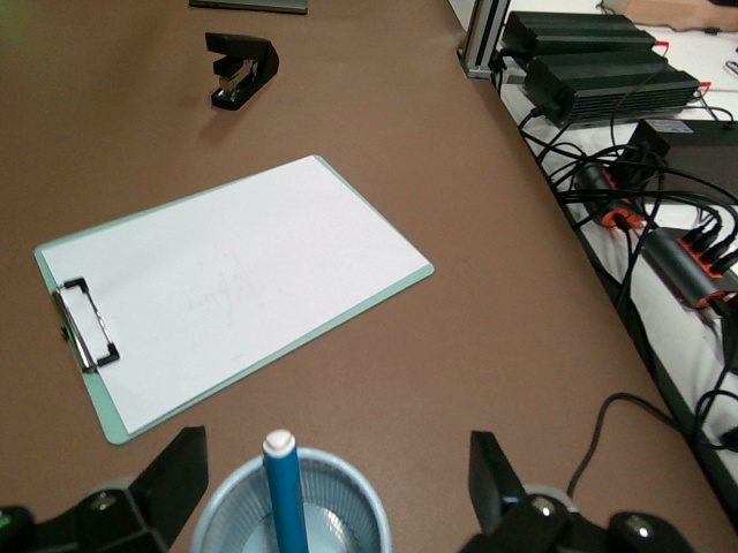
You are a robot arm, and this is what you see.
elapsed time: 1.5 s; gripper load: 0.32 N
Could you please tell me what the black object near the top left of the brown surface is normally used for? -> It is a stapler, normally used to fasten sheets of paper together.
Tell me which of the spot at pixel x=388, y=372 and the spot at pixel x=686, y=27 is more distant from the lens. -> the spot at pixel x=686, y=27
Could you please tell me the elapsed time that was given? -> 1.5 s
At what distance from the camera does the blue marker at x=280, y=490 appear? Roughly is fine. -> roughly 21 centimetres
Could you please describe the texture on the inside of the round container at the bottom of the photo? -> Its inside wall has a fine, mesh-like or ridged texture.
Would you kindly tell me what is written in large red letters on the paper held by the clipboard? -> There are no large red letters on the paper; it looks essentially blank and white.
